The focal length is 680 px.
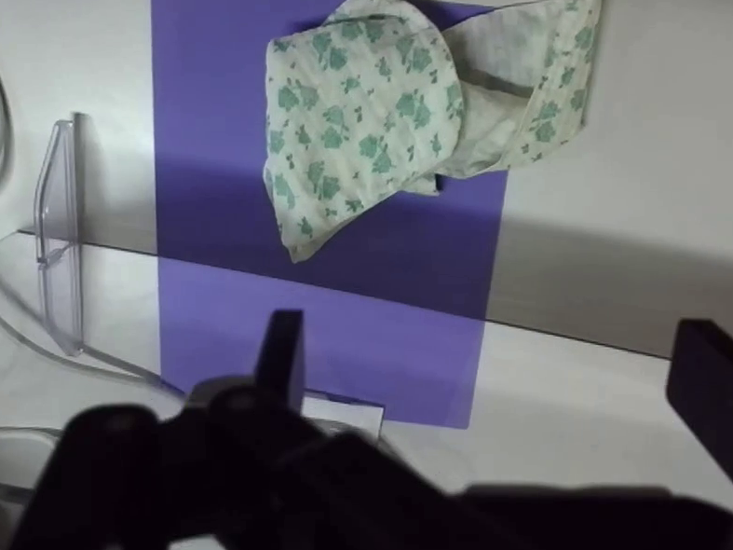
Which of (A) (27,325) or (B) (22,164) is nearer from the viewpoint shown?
(B) (22,164)

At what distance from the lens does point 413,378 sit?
55.1 cm

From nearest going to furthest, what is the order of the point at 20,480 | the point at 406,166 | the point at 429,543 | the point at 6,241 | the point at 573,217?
the point at 429,543 < the point at 406,166 < the point at 573,217 < the point at 6,241 < the point at 20,480

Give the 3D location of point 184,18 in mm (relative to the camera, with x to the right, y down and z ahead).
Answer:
(-125, -177, 467)

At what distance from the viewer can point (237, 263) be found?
0.529 meters

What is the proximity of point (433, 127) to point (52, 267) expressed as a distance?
311 mm

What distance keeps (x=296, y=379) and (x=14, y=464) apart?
23.29 inches

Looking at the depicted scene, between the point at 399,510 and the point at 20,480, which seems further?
the point at 20,480

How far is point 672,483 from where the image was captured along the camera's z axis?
566mm

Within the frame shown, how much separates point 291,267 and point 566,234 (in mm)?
207

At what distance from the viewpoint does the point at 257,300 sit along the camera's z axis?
1.769ft

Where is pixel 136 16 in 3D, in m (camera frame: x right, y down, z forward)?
(-0.159, -0.179, 0.469)

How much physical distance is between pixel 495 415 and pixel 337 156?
0.825 ft

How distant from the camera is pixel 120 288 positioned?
1.794 feet

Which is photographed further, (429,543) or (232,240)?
(232,240)

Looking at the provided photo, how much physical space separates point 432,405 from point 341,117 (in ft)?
0.816

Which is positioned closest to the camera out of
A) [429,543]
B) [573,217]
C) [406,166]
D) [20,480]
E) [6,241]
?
[429,543]

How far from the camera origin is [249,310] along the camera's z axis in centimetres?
54.3

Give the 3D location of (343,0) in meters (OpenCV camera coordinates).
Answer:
(-0.016, -0.183, 0.453)

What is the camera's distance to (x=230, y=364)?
1.845ft

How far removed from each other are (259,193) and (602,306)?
0.887 ft

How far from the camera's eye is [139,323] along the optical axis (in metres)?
0.556

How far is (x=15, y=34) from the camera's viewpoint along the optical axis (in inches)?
18.96
